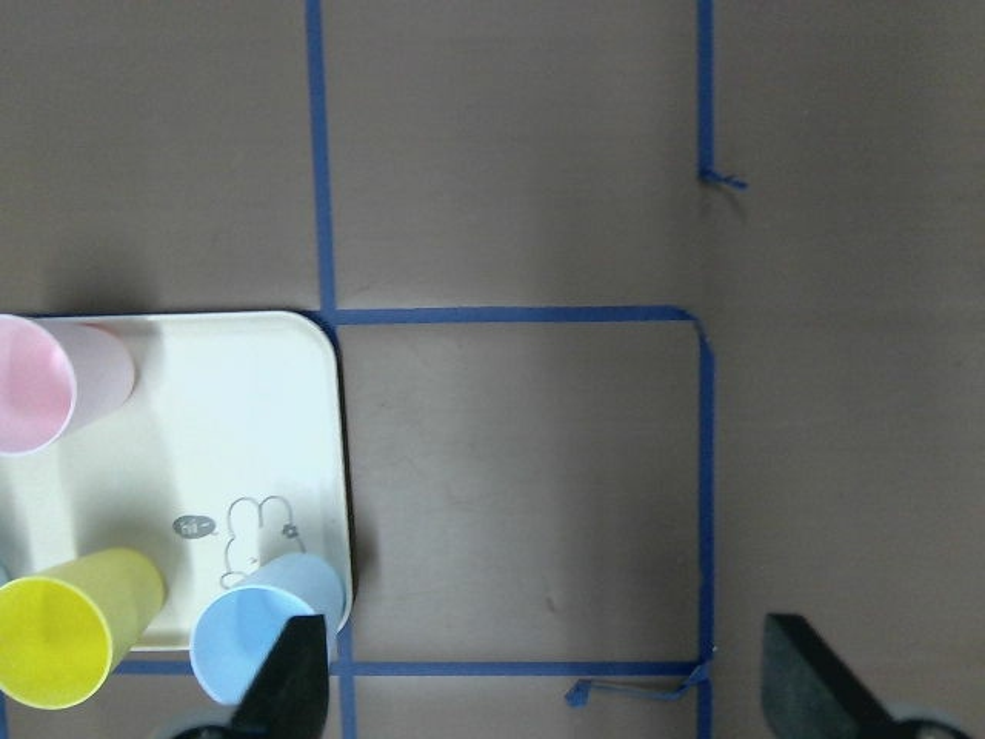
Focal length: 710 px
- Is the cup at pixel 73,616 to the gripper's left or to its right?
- Left.
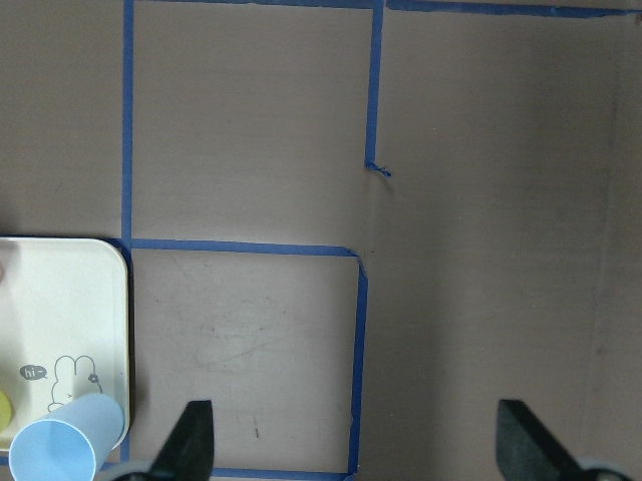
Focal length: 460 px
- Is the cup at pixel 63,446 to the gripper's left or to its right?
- Left.
